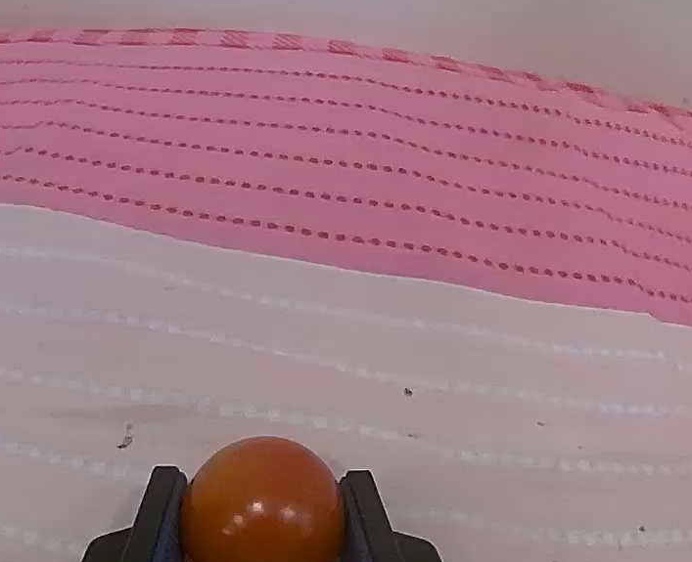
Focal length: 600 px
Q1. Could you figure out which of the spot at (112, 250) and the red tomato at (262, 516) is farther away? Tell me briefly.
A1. the spot at (112, 250)

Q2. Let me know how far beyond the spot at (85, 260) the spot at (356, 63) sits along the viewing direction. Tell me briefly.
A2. Roughly 10.4 cm farther from the camera.

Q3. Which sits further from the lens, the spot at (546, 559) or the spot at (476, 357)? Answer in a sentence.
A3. My answer is the spot at (476, 357).

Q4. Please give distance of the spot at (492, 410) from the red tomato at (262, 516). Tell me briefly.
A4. Around 7.9 cm, point to point.

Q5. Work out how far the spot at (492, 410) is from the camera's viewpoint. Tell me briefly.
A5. Close to 15.5 cm.

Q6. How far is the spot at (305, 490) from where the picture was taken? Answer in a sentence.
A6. Its depth is about 10.2 cm.

